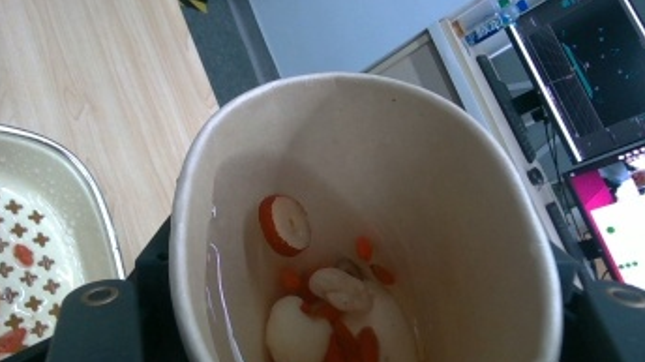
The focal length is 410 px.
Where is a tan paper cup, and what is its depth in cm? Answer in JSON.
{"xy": [349, 141], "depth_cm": 11.2}
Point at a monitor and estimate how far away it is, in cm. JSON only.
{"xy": [593, 62], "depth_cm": 143.2}
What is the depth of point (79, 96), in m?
0.38
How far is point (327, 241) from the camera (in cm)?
13.2
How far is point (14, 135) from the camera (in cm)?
19.4
